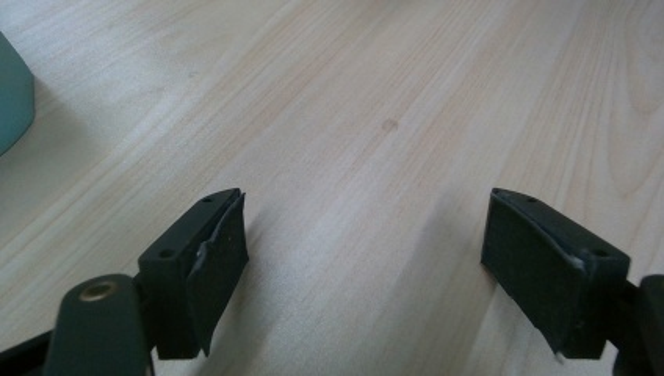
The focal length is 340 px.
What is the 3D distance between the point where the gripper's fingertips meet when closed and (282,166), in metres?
0.032

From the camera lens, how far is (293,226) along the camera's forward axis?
4.37 inches

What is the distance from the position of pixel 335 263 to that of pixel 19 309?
3.63 inches

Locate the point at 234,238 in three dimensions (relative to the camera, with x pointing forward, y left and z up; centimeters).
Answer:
(8.4, 2.4, -1.2)

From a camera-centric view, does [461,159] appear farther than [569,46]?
No

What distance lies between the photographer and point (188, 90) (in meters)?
0.140

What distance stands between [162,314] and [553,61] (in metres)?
0.176

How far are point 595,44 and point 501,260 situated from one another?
13.6 centimetres

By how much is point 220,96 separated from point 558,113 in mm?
137

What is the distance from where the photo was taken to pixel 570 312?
63mm

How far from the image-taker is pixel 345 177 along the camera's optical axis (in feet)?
0.394

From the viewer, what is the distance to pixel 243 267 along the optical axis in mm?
104

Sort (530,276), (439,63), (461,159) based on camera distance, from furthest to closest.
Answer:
1. (439,63)
2. (461,159)
3. (530,276)

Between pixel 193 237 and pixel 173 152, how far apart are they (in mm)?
68

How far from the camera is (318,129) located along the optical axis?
131mm

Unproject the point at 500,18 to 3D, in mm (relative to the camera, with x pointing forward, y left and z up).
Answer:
(166, -82, 84)

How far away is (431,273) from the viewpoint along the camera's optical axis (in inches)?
4.08

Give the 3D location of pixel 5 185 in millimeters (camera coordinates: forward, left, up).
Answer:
(117, 113, 1)

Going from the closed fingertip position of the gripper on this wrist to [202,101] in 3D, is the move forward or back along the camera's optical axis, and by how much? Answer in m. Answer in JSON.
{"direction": "forward", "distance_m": 0.024}

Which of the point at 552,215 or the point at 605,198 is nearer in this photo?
the point at 552,215

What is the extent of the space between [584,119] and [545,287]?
0.320ft

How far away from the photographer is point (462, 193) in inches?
4.62

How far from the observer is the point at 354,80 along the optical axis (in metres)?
0.144

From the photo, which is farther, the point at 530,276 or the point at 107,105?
the point at 107,105

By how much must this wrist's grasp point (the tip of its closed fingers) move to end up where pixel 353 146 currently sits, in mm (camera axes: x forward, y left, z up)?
(13, 2, 23)

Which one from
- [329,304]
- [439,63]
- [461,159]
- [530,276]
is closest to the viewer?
[530,276]

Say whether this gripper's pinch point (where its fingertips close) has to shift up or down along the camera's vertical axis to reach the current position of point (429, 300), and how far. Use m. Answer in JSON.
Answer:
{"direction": "down", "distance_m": 0.025}
